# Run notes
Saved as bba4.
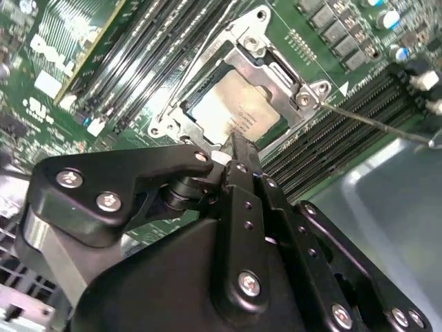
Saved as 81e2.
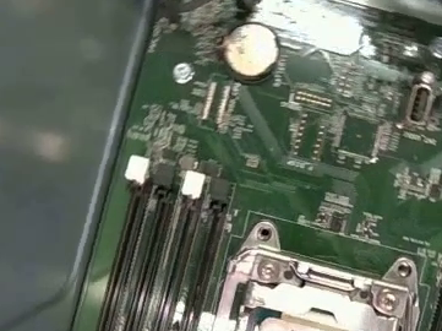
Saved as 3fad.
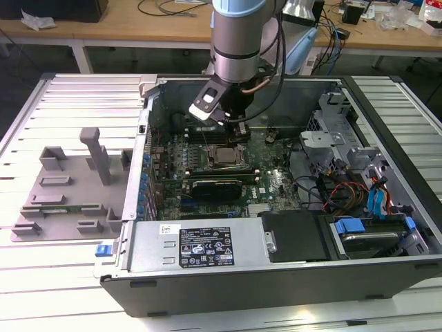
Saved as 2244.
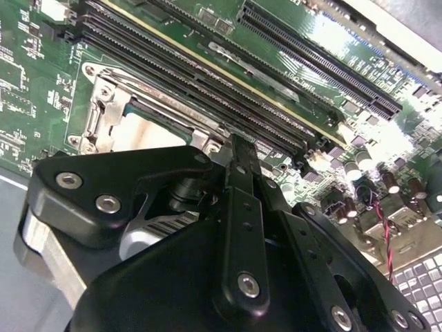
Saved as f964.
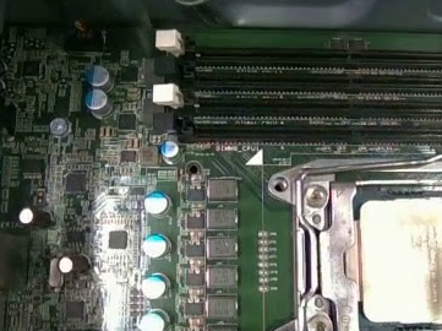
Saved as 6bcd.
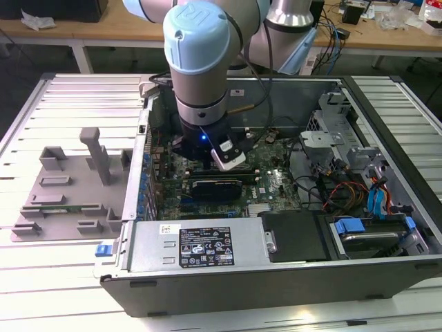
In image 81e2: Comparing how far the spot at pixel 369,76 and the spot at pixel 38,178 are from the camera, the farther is the spot at pixel 369,76.
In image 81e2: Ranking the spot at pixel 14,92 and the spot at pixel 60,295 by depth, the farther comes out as the spot at pixel 60,295.
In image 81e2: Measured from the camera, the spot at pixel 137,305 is 19.2 centimetres away.
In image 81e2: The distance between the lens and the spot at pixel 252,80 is 18.9 centimetres.
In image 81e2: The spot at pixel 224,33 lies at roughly 19.2 centimetres from the camera.
